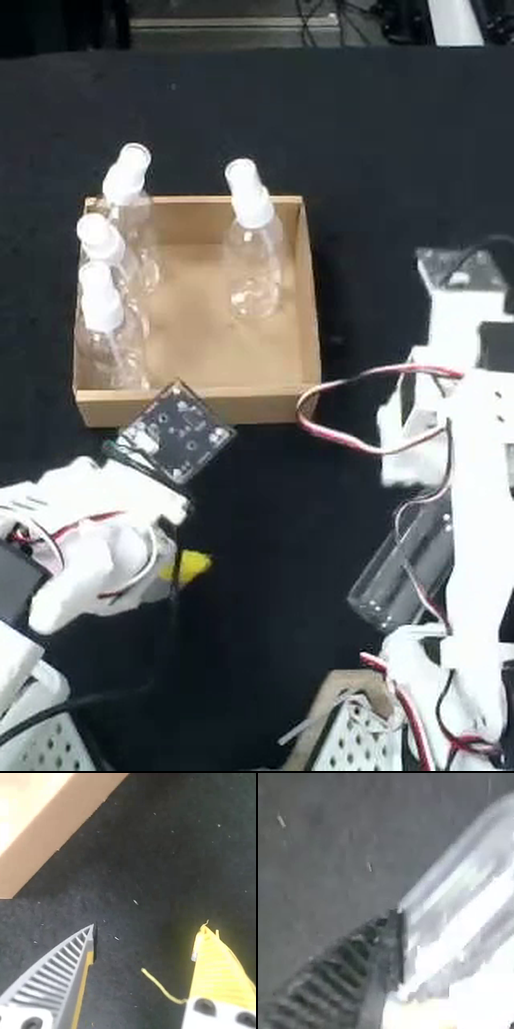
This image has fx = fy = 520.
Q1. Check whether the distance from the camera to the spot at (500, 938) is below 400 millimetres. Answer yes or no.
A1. yes

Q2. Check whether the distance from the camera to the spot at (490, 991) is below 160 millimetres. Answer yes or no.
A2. no

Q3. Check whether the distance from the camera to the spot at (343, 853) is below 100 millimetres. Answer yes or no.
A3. no

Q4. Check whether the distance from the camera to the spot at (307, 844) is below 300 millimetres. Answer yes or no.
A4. yes

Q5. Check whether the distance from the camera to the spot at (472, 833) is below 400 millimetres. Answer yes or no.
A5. yes

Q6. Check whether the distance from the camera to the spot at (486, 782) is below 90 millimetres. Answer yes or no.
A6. no

